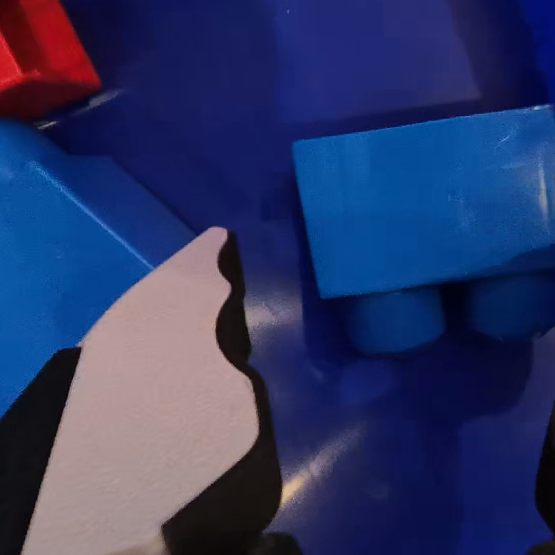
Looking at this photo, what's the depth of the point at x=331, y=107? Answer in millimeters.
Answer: Approx. 149 mm.
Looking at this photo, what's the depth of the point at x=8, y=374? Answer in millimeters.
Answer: Approx. 155 mm.
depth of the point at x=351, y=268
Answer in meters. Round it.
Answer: Approx. 0.13 m.
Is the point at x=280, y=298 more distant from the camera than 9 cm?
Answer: Yes.
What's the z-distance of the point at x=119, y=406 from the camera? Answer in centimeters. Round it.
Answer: Approx. 9 cm.
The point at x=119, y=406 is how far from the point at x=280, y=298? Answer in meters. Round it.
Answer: Approx. 0.09 m.
